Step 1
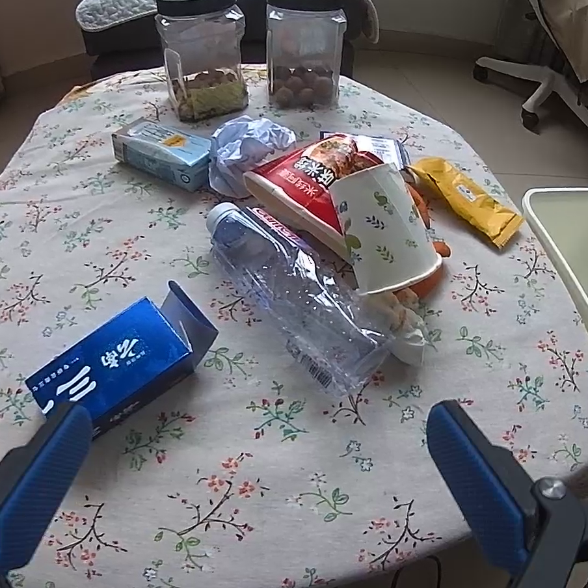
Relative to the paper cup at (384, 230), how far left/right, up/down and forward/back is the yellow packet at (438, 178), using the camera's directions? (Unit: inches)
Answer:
4.2 in right, then 3.1 in up, then 5.0 in forward.
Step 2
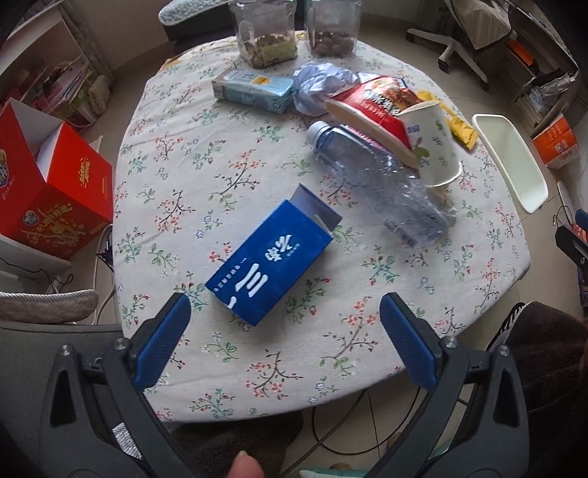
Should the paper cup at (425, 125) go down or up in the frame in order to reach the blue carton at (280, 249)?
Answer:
Down.
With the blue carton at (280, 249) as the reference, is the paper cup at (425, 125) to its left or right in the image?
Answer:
Right.
